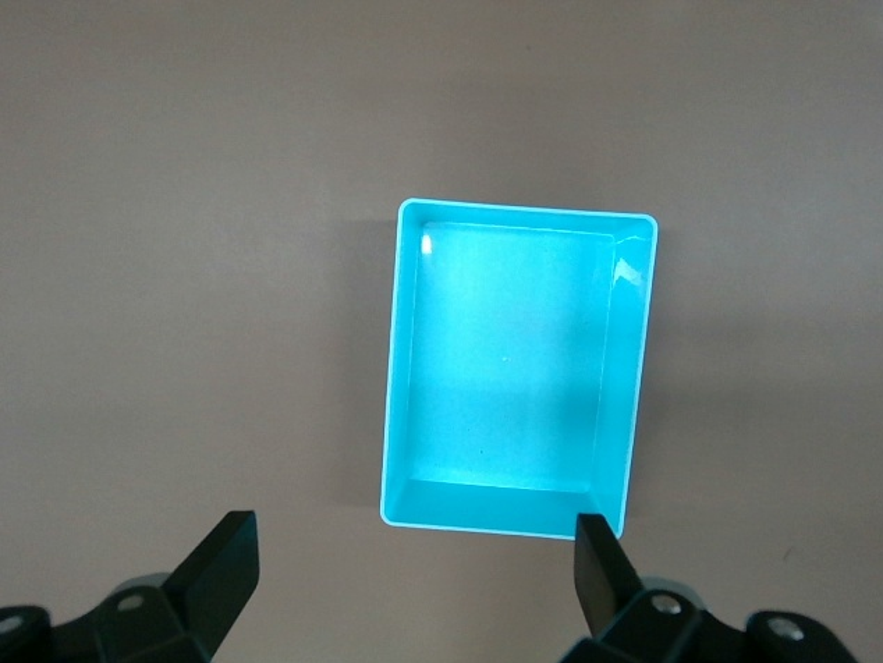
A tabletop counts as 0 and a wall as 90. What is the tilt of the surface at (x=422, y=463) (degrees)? 3°.
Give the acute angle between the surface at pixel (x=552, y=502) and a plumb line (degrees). 4°.
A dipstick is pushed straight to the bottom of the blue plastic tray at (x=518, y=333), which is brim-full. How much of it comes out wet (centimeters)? 9 cm.
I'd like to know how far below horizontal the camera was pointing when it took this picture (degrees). 84°.
